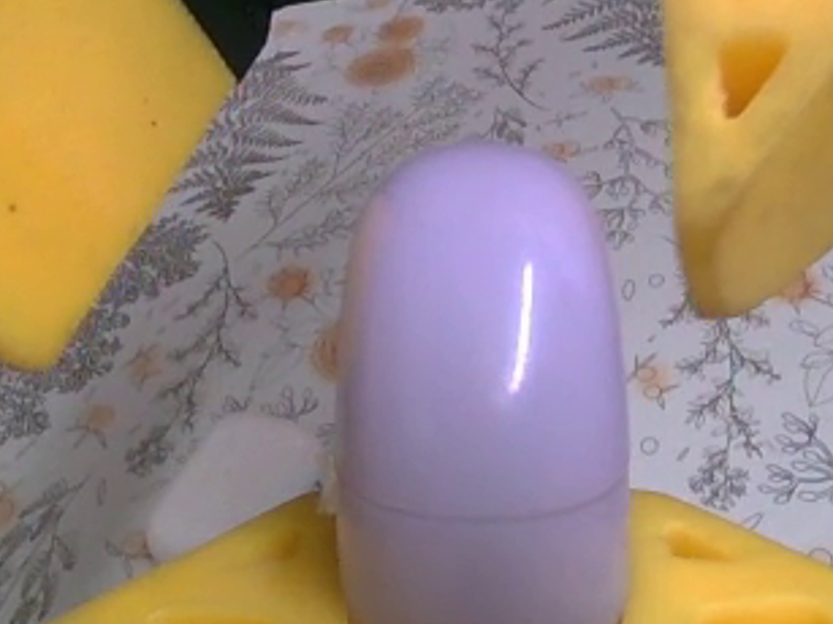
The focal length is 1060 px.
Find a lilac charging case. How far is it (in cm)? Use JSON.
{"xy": [484, 435], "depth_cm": 6.4}
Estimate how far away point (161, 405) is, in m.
0.405
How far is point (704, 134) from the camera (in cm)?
7.5
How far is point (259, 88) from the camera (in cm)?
59.5
